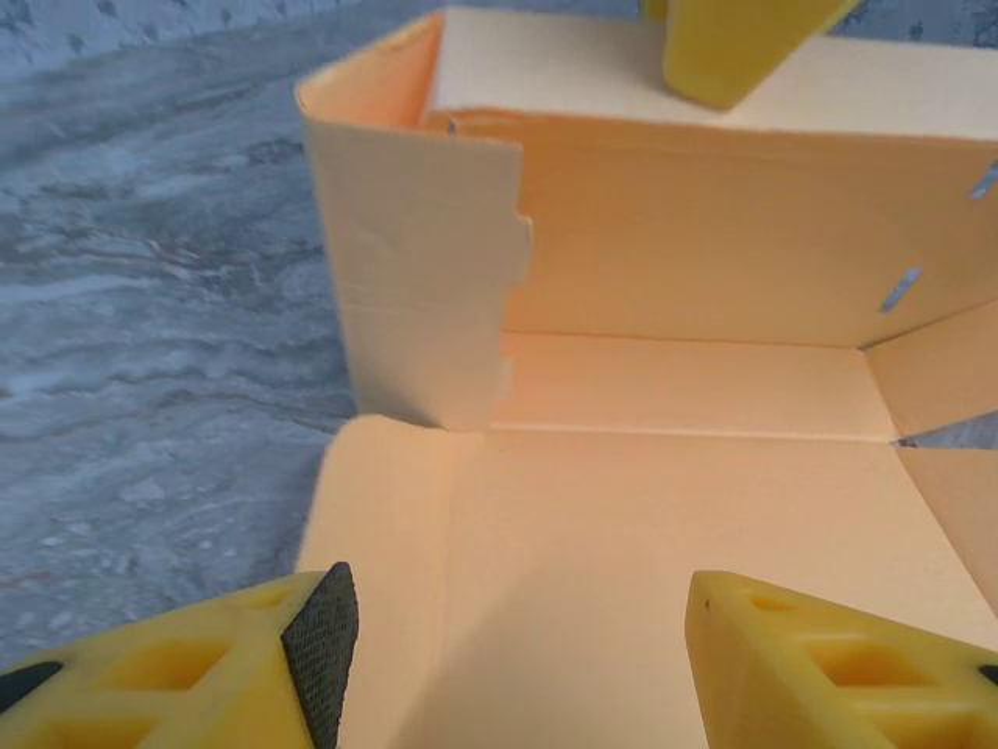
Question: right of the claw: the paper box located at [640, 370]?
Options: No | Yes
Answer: Yes

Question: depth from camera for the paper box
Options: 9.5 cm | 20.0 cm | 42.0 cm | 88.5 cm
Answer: 20.0 cm

